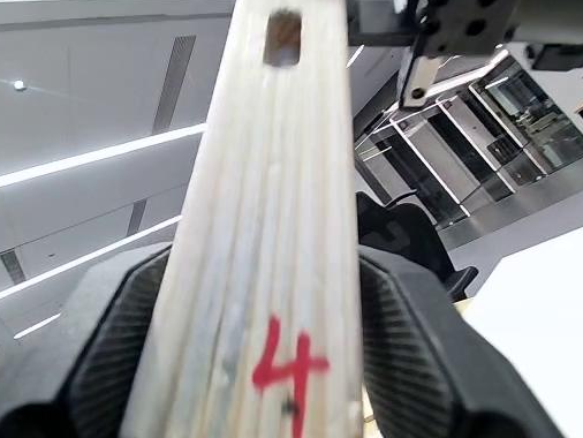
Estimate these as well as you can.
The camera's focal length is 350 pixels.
Let me know the depth of the spot at 580,379. In cm, please. Answer: 39.6
Find the depth of the spot at 247,424. In cm, please. Answer: 5.7
Camera-to-spot at 160,306 range, in cm? Answer: 6.3
Let me know the depth of the spot at 313,82. In cm, please. Answer: 10.2
Kindly provide the distance between the spot at 580,379 and the spot at 160,306. In cm, please. Answer: 50.0
